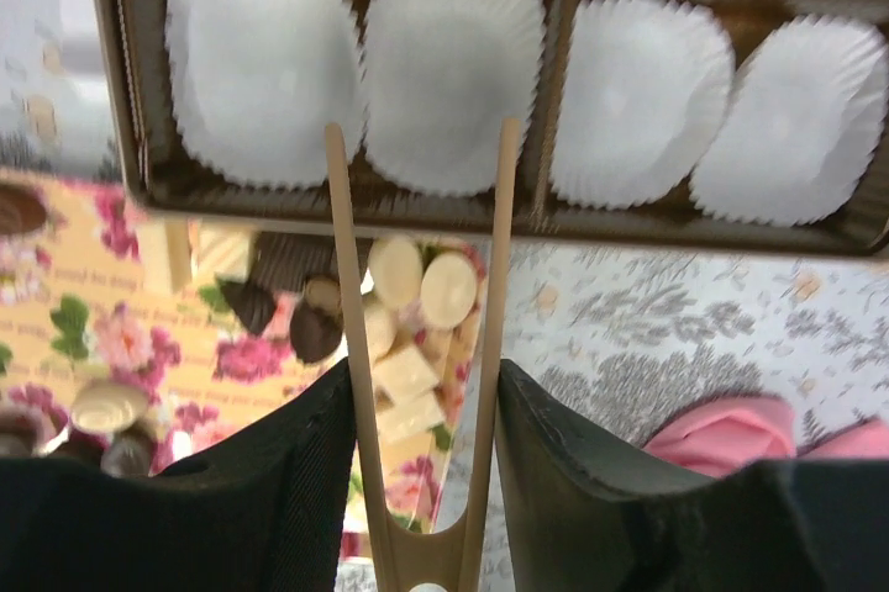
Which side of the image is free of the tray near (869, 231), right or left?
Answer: left
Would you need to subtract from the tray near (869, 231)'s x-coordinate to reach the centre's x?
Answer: yes
